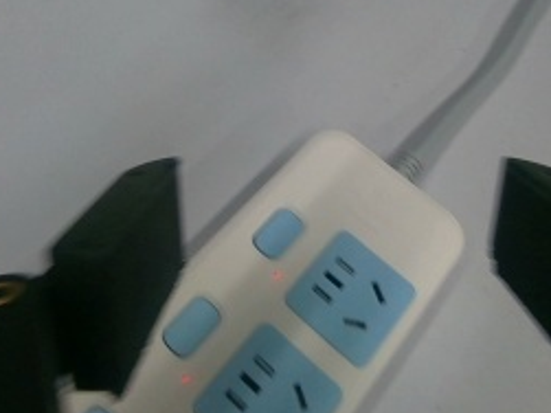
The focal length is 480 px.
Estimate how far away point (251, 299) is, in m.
0.156
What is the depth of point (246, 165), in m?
0.208
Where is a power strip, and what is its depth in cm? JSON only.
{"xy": [310, 284], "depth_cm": 16.0}
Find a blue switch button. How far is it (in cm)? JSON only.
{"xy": [194, 324], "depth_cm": 15.1}
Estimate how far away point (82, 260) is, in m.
0.065
